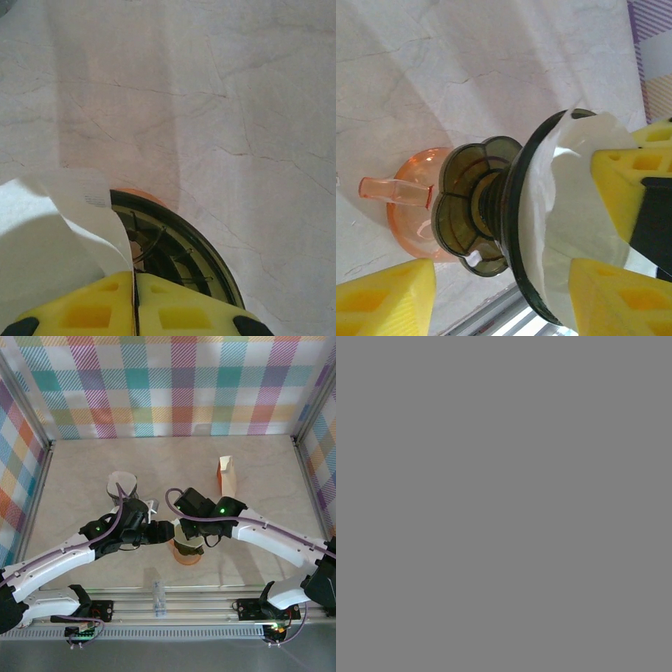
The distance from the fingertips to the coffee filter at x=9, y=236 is 4.2 cm.
